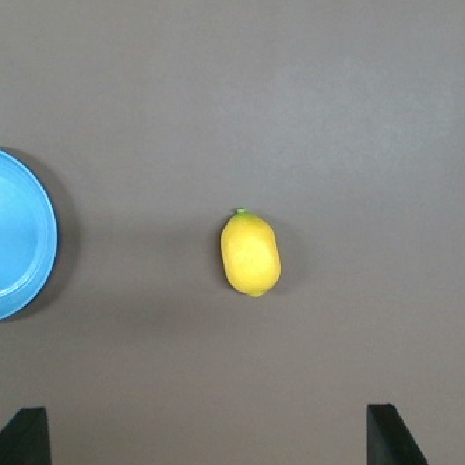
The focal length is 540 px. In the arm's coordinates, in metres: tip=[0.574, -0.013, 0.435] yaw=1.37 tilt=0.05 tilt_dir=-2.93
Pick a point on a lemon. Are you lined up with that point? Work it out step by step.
Lemon: at (249, 249)
Spot straight below the gripper: (237, 247)
Offset right in the image ≈ 0.012 m
Offset up in the image ≈ -0.002 m
Image right, in the arm's axes = (cos(yaw), sin(yaw)) = (cos(1.37), sin(1.37)) = (0.199, 0.980)
Image up, in the arm's axes = (-sin(yaw), cos(yaw)) = (-0.980, 0.199)
Move = offset right × image right + offset up × image up = 0.012 × (0.199, 0.980) + (-0.002) × (-0.980, 0.199) = (0.004, 0.011) m
Target = tip + move = (0.574, -0.013) + (0.004, 0.011) = (0.578, -0.002) m
Length of the move = √(0.004² + 0.011²) = 0.012 m
Lined up (within 0.02 m)? 0.012 < 0.02, so yes
